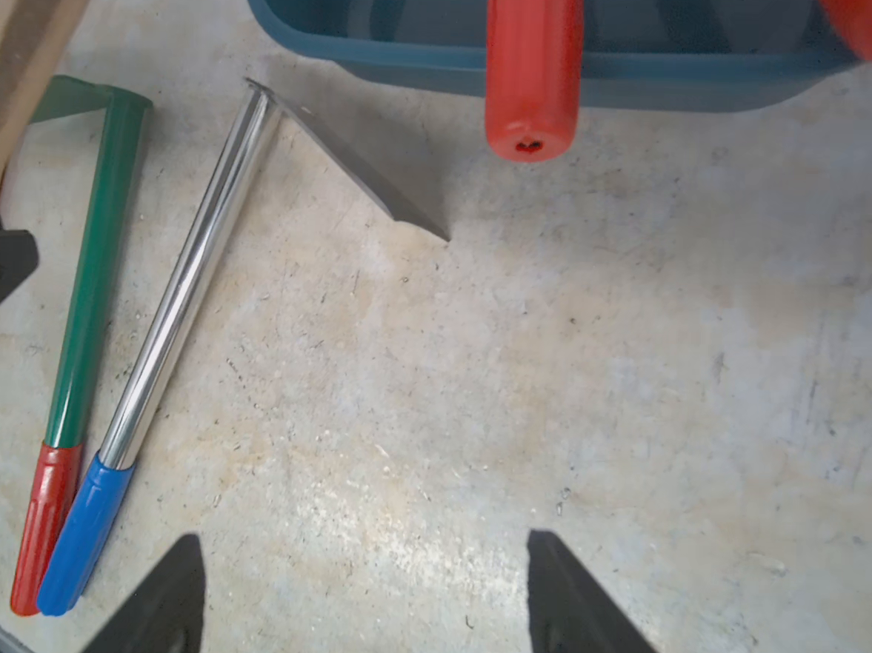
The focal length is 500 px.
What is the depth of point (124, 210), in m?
0.345
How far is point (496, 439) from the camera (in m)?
0.229
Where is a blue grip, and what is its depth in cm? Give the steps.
Position in the image: (105, 483)
Endpoints: (51, 615), (110, 469)
Size in pixels = √((110 − 51)² + (615 − 469)²) = 157 px
Actual size ≈ 10.1 cm
Depth = focal length × actual size / size in pixels = 500 × 10.1 / 157 = 32.2 cm
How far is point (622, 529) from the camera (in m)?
0.203
